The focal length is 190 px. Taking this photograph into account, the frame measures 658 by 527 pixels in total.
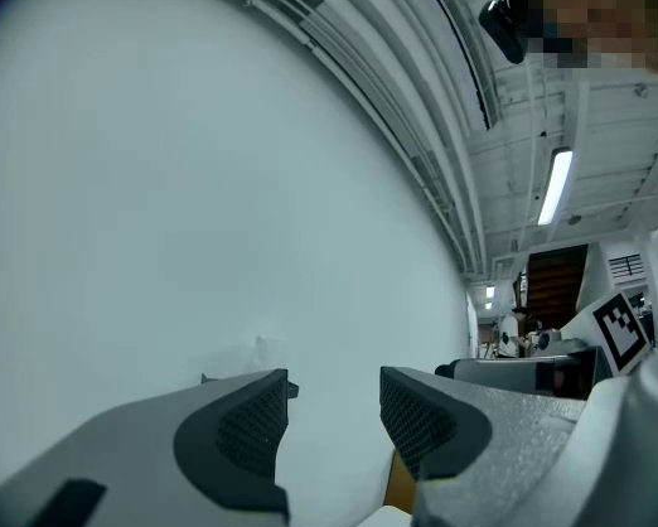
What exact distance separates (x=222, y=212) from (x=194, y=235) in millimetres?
86

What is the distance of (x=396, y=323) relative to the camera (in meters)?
0.957

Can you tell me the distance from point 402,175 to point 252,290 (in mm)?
1634

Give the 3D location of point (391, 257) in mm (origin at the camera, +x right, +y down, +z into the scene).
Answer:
(353, -34, 1042)

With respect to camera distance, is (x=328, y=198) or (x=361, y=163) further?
(x=361, y=163)

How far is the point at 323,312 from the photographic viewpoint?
23.03 inches

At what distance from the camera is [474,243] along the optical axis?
2.597 m

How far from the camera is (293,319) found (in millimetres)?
498

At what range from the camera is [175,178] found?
336mm

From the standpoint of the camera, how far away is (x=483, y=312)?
17.755ft

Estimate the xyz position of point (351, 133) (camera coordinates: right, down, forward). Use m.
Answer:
(0.122, -0.766, 0.990)

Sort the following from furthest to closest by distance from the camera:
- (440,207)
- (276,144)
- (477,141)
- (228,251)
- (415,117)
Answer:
1. (440,207)
2. (477,141)
3. (415,117)
4. (276,144)
5. (228,251)

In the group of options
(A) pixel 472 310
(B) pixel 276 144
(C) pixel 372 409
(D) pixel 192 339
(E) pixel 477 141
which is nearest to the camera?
(D) pixel 192 339

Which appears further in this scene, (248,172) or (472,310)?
(472,310)

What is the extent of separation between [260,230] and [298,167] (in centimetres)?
29.5

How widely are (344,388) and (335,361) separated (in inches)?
4.56

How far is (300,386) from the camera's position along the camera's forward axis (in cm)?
46.4

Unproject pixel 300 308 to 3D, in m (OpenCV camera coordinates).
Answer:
(-0.081, 0.126, 0.524)

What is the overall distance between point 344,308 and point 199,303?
1.513ft

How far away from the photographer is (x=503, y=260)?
3.191 meters

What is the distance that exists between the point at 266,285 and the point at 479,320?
7974 mm

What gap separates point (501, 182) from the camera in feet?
5.732

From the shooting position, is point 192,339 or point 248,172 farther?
point 248,172
